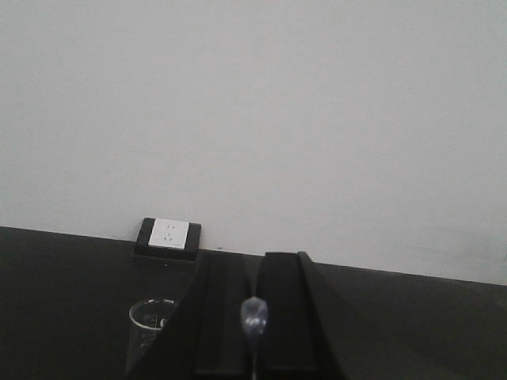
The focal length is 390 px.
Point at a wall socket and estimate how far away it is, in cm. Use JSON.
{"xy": [169, 233], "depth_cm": 98.3}
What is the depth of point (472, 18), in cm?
99.7
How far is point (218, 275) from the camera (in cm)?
10.6
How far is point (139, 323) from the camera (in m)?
0.517
